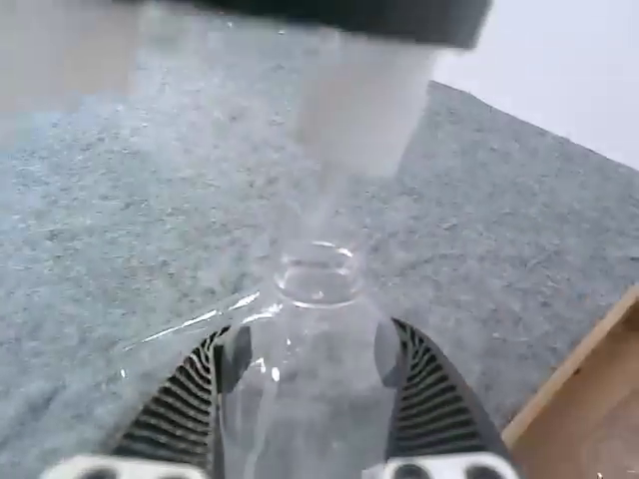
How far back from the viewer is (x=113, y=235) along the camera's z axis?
28.2cm

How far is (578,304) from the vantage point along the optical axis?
26.5 cm

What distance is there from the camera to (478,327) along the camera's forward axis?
9.90 inches

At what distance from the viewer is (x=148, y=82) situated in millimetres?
395

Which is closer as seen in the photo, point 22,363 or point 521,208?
point 22,363

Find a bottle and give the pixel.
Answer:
[299,409]

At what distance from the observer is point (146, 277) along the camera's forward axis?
0.263 metres

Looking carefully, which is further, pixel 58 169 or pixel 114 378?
pixel 58 169

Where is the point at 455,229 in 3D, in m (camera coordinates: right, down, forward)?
(0.085, -0.008, 0.301)

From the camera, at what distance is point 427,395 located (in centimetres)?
9.5

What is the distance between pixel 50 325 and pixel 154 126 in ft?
0.579

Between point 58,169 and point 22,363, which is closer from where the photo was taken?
point 22,363

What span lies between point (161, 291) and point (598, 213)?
11.83 inches

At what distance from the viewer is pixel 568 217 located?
0.318m

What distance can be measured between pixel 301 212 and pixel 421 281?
92mm

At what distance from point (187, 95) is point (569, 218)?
12.45 inches

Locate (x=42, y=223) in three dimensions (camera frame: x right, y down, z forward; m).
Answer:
(-0.182, -0.011, 0.288)

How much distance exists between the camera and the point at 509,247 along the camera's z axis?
0.959 feet
